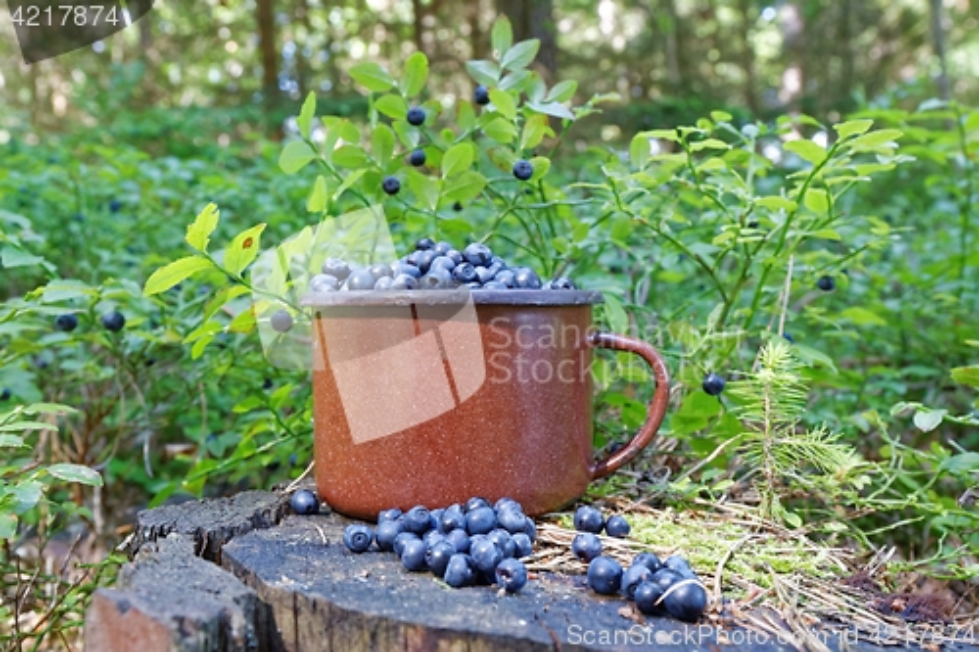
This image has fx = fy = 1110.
Whats the length of the brown ceramic mug
Options: 21.9 cm | 10.2 cm
10.2 cm
how long the mug rim in real life
Options: 4.0 cm | 8.5 cm
8.5 cm
Depth estimate for the mug handle, please.
Options: 21.8 cm | 34.4 cm
34.4 cm
Please tell me how long the green leaf @ (175, 275) is.
2.1 cm
